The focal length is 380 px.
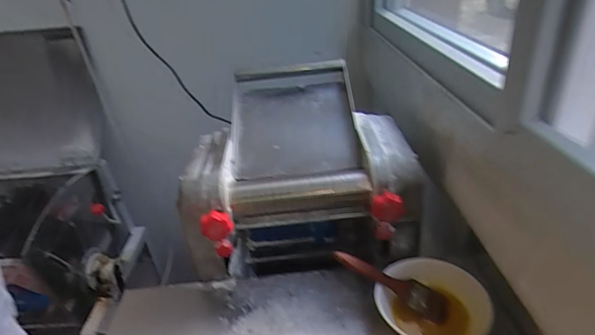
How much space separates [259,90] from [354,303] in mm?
446

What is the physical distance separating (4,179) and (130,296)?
2.072 feet

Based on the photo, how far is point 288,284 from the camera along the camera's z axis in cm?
63.4

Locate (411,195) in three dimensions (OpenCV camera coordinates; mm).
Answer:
(173, 43, 581)

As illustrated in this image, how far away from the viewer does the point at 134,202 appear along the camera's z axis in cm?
123.5

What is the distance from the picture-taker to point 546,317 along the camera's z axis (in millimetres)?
370

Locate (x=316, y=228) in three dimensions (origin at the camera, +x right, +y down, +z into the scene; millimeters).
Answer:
(37, 122, 759)

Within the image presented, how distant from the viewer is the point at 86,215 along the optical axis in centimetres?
100.8

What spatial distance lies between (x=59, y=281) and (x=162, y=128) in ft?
1.44

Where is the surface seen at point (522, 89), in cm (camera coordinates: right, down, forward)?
(21.6, -7.4, 36.7)

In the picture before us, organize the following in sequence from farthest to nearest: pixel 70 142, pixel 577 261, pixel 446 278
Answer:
pixel 70 142 > pixel 446 278 > pixel 577 261

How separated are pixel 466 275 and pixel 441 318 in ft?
0.25

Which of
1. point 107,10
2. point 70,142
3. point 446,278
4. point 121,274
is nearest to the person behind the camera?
point 446,278

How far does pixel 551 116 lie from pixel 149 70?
0.81 metres

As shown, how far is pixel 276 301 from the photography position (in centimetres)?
60.4

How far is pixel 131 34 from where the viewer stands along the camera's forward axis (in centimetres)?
83.7

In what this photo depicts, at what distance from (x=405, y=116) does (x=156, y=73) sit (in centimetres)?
57.5

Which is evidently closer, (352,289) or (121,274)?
(352,289)

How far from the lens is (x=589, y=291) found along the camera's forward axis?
13.42 inches

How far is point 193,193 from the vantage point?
0.57 metres

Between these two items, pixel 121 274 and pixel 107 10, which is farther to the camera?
pixel 121 274

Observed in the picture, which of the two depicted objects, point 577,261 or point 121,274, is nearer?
point 577,261

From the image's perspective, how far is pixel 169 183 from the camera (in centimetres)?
116.9
